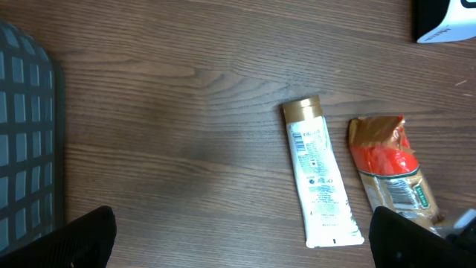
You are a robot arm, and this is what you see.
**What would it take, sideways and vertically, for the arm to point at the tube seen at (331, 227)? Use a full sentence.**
The in-plane displacement between the gripper axis and the tube seen at (331, 227) amounts to 122 mm right and 177 mm down.

